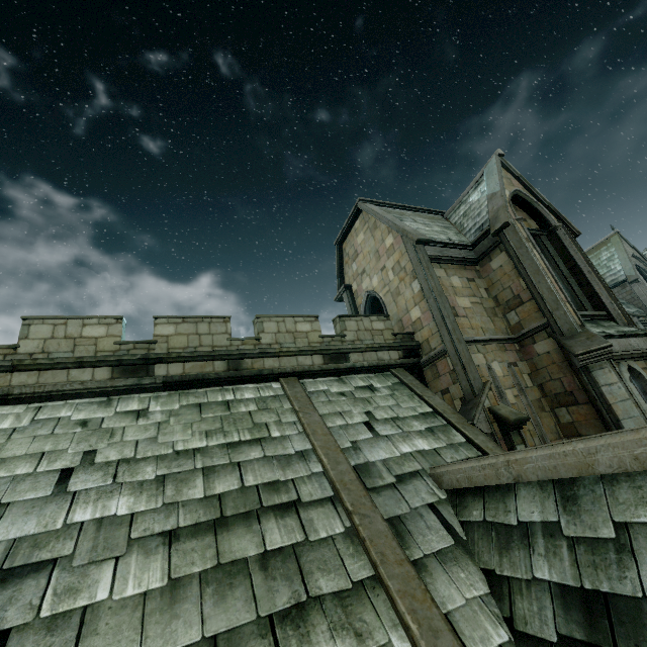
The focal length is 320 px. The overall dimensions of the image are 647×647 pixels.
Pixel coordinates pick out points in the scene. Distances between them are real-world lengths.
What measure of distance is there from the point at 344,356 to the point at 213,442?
5231mm

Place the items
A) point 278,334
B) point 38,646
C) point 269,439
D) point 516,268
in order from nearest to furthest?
point 38,646
point 269,439
point 278,334
point 516,268

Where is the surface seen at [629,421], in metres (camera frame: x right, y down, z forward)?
(8.10, 2.58, 8.57)

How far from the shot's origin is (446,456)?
25.7ft

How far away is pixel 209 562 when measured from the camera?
4.91 meters

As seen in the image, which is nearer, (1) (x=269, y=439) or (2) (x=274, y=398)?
(1) (x=269, y=439)

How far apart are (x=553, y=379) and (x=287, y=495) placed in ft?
31.2

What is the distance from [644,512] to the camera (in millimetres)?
3699

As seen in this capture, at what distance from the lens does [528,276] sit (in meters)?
11.2

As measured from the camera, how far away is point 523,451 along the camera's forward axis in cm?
529

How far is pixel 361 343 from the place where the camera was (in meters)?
11.6

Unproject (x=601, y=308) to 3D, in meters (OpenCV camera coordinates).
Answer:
(10.24, -0.54, 11.94)

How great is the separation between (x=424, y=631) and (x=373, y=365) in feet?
24.6

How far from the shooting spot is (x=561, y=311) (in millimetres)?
10344

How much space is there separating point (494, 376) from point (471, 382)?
1.27 m

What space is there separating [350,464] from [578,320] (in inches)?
354

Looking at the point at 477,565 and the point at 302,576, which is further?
the point at 477,565

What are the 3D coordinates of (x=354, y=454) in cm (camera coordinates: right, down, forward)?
(71, 303, 749)

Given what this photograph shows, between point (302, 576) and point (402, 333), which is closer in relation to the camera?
point (302, 576)

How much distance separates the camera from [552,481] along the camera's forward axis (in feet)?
15.8

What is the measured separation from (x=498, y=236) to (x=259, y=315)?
9.42 metres

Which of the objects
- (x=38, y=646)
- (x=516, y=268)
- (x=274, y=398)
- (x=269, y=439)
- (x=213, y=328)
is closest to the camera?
(x=38, y=646)

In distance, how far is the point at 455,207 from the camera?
16.5m
